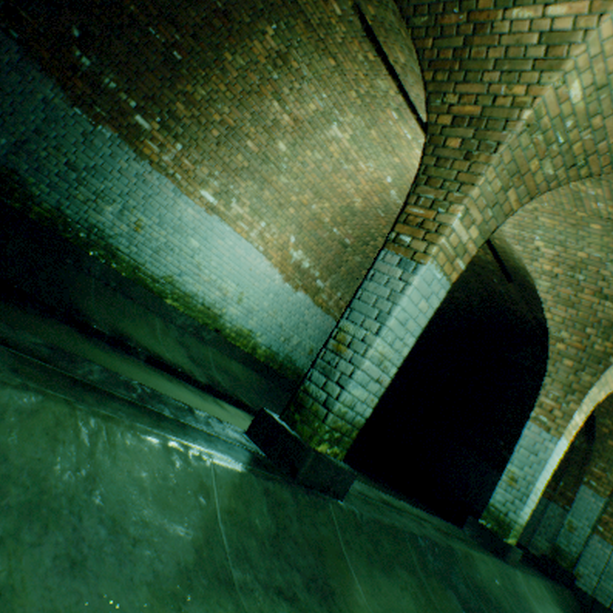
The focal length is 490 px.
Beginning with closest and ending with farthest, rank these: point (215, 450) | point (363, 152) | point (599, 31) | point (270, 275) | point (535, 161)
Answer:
point (215, 450) < point (599, 31) < point (535, 161) < point (363, 152) < point (270, 275)

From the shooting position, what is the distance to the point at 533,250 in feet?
25.2

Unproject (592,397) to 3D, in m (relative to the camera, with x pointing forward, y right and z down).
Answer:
(7.61, 4.16, 1.26)

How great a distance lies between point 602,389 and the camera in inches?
302

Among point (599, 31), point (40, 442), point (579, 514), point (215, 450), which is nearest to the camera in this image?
point (40, 442)

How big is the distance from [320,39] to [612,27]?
13.1 ft

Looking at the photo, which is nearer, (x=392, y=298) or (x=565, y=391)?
(x=392, y=298)

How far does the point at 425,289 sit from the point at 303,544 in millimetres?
1950

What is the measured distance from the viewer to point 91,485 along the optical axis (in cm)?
202

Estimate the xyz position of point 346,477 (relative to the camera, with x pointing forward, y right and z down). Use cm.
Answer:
(390, 29, 124)

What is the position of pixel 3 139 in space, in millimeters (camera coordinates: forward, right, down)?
(5820, -3780, -2092)

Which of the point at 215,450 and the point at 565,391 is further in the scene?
the point at 565,391

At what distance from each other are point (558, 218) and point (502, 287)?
12.1 feet

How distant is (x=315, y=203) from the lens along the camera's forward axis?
9144 mm

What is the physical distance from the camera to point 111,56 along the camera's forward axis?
6.13m

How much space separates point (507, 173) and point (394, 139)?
3.85 metres

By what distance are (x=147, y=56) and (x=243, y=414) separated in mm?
5422

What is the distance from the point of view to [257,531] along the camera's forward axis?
278cm

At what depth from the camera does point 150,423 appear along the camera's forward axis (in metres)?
2.63

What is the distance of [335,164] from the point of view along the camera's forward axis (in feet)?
27.9

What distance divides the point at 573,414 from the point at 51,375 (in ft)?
23.7

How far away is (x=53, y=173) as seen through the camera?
6.34m

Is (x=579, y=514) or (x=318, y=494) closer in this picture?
(x=318, y=494)
